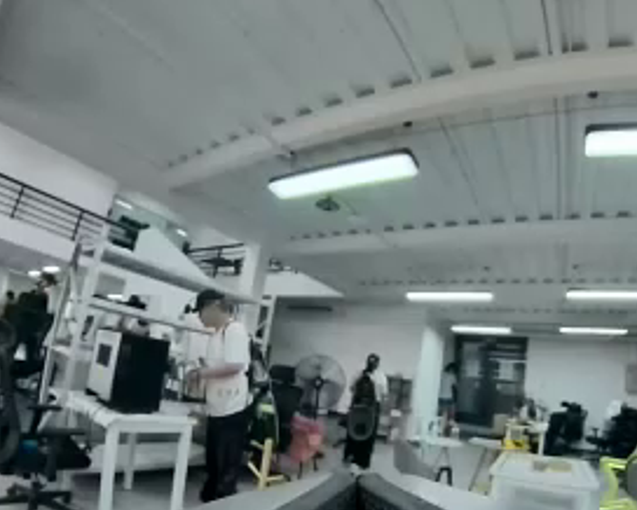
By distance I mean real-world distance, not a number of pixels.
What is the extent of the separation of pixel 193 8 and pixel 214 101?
77.7cm

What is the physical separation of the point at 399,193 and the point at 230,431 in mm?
2463

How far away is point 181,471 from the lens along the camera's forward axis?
1.96 metres

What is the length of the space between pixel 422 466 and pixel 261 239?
324.8cm

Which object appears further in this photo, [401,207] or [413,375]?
[413,375]

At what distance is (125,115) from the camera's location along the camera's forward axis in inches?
106.20

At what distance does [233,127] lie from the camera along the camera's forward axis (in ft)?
8.94

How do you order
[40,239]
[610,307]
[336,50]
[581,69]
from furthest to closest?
[40,239] > [610,307] > [336,50] > [581,69]

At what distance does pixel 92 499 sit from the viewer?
6.420 feet

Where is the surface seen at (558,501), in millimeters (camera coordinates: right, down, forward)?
(1426, 1446, 1527)

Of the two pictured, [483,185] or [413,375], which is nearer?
[483,185]

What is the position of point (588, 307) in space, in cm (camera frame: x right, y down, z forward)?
(441.7, 76.2, 483.7)

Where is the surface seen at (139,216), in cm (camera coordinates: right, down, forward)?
(-510.8, -118.0, 971.7)

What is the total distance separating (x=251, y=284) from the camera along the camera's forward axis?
14.101 ft

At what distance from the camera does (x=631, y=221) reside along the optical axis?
2.59m

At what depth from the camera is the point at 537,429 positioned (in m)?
4.07

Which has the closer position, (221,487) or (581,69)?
(581,69)

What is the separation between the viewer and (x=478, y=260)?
14.039 ft

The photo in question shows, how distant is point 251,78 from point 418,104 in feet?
3.48

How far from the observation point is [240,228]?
434.8 centimetres

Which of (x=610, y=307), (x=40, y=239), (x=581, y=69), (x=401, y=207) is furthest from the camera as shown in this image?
(x=40, y=239)

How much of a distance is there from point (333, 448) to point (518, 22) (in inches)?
212.54

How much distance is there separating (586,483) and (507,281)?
3790mm
